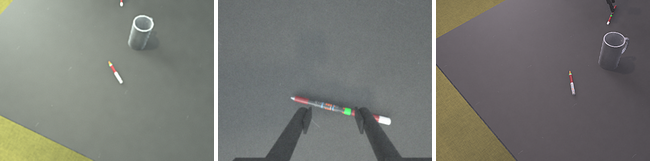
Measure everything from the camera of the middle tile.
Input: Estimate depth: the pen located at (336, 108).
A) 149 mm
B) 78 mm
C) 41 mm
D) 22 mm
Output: A) 149 mm
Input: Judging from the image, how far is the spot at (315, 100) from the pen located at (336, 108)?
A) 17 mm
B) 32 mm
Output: B) 32 mm
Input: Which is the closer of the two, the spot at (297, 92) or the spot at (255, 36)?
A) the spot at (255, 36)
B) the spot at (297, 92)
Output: B) the spot at (297, 92)
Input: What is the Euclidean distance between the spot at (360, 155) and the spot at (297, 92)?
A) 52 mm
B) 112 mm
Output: B) 112 mm
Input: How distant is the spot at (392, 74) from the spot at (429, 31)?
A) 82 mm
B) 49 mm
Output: A) 82 mm
